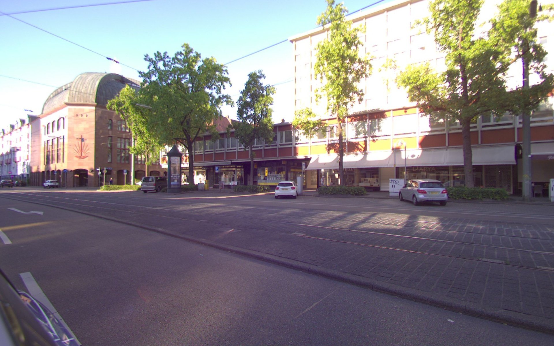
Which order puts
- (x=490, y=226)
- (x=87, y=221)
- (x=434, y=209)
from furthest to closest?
(x=434, y=209), (x=87, y=221), (x=490, y=226)

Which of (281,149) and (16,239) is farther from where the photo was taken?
(281,149)

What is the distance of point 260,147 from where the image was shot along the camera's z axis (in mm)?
37146

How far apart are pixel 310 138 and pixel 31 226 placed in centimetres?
2377

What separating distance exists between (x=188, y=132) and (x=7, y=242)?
32.1 meters

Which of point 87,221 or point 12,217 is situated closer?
point 87,221

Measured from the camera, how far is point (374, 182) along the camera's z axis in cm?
3085

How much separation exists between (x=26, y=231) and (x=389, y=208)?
1515 centimetres

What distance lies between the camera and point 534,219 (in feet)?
35.4

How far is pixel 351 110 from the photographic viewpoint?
25934mm

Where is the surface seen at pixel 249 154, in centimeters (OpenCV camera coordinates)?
(-261, -198, 3241)

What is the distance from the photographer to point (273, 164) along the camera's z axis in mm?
38101

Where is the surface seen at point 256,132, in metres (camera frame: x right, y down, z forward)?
(-1.90, -4.54, 34.18)

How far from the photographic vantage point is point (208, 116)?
108 ft

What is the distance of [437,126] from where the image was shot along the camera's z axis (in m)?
30.0

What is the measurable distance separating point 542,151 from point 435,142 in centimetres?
697

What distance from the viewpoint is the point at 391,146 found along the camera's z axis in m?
27.0

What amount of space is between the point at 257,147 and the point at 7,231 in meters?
30.0

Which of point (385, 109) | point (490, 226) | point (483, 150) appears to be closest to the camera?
point (490, 226)

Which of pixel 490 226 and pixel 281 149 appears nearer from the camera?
pixel 490 226

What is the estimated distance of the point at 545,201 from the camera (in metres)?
17.8

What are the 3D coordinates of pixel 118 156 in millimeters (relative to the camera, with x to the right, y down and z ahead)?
(-36720, -3684, 68354)

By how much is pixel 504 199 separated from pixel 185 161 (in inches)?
1553
